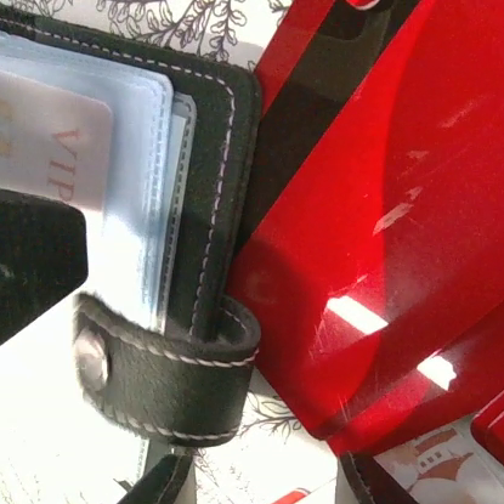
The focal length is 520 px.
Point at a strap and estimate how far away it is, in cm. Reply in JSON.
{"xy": [164, 383], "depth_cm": 8.4}
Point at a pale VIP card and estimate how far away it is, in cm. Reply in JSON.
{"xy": [0, 130], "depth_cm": 10.7}
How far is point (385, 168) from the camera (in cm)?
7.8
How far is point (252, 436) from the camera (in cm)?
11.1
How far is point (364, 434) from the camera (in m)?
0.092
